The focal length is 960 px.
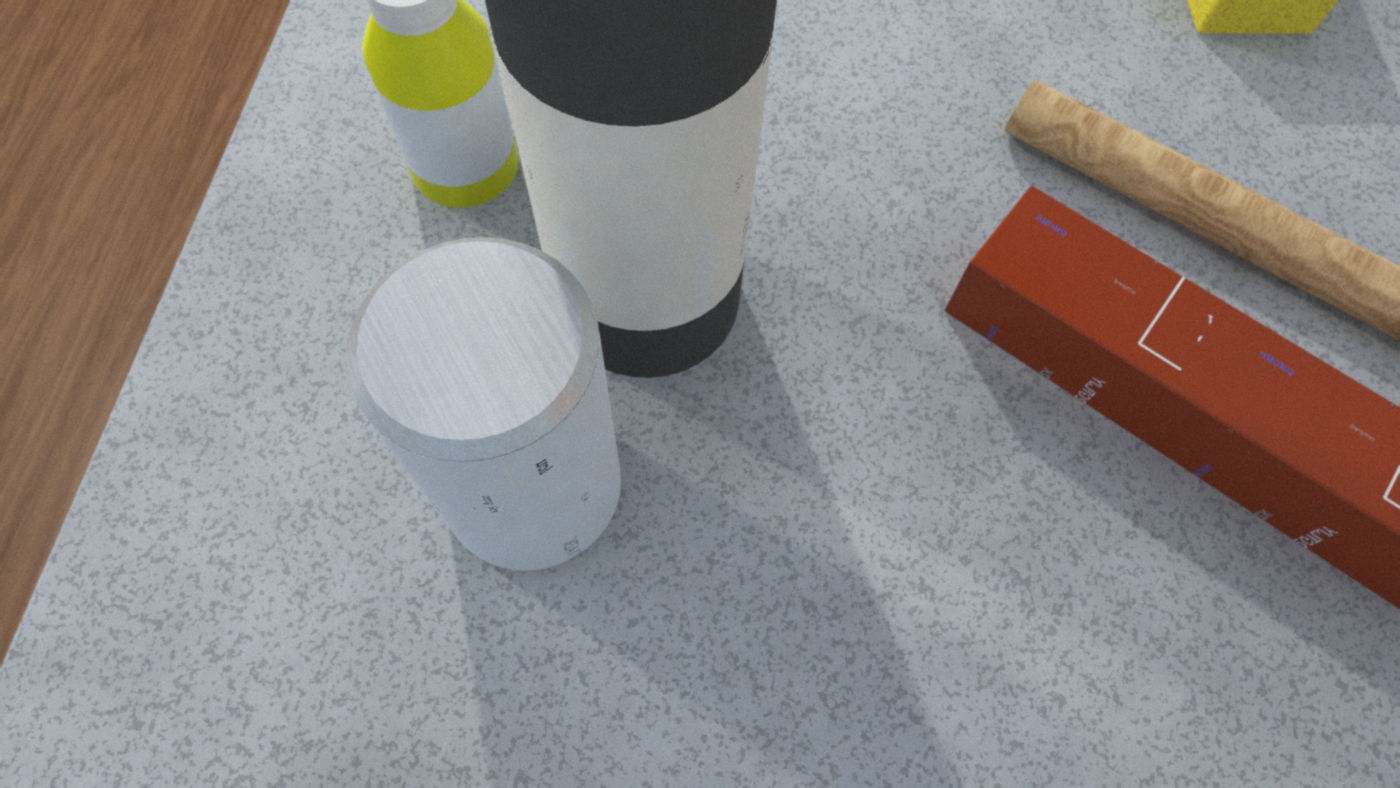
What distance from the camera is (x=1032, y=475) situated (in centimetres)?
36.7

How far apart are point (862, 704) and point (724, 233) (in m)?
0.168

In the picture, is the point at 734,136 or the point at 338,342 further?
the point at 338,342

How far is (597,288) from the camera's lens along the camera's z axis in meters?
0.322

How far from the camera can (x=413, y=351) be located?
247 millimetres

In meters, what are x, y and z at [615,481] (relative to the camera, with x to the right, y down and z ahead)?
(-0.030, 0.031, 0.336)

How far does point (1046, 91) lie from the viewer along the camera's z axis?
412 millimetres

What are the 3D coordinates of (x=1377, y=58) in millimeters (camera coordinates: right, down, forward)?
(324, -161, 459)

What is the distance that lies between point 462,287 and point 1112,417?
0.257m

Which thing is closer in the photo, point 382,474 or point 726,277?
point 726,277

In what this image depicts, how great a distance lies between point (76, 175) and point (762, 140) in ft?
4.788

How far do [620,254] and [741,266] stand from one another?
0.067m

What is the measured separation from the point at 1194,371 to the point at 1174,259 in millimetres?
86

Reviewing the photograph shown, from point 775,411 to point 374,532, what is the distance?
0.516ft

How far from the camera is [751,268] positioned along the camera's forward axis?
0.402m

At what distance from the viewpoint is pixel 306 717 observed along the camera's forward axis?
325 mm

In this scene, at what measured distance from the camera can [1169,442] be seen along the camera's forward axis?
0.363 meters

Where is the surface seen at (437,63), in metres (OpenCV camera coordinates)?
(-0.093, -0.118, 0.341)

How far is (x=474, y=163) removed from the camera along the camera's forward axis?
1.273 ft

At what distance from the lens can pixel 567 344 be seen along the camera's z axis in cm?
24.9

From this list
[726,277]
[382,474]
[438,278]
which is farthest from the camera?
[382,474]

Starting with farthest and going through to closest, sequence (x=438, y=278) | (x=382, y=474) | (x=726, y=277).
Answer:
(x=382, y=474), (x=726, y=277), (x=438, y=278)
